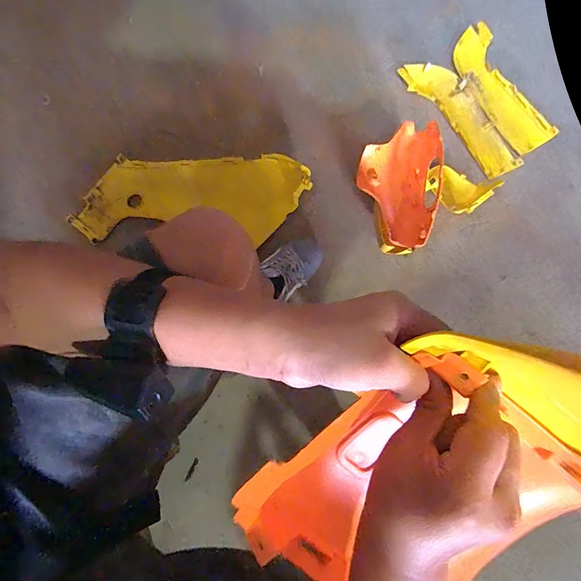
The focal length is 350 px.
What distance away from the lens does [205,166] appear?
913 millimetres

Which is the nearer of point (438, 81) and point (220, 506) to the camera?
point (220, 506)

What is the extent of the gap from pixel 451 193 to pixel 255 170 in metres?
0.513

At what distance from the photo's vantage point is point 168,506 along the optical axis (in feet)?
2.414

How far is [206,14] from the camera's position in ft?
3.531

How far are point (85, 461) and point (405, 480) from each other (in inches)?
11.26

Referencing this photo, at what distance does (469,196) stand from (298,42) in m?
0.640

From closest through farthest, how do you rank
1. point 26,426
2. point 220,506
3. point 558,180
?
point 26,426 < point 220,506 < point 558,180

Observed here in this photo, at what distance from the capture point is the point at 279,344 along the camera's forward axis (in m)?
0.220

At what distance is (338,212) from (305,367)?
0.719m

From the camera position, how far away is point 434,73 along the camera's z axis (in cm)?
96.3

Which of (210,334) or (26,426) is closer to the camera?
(210,334)

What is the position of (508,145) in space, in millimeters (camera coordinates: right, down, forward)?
(570, -381, 913)

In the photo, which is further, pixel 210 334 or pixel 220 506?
pixel 220 506

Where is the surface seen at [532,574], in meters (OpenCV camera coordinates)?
(0.491, 0.575, 0.706)

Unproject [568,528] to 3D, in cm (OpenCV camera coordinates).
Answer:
(58.5, 50.2, 73.4)

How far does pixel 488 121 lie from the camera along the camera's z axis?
0.928 meters

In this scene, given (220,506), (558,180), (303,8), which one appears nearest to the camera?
(220,506)

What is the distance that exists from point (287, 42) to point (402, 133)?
0.473 m

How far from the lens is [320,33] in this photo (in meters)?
0.969

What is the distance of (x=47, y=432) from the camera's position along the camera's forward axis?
30.2 centimetres

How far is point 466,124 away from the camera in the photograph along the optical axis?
3.059 ft

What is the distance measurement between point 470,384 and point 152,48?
1.349m
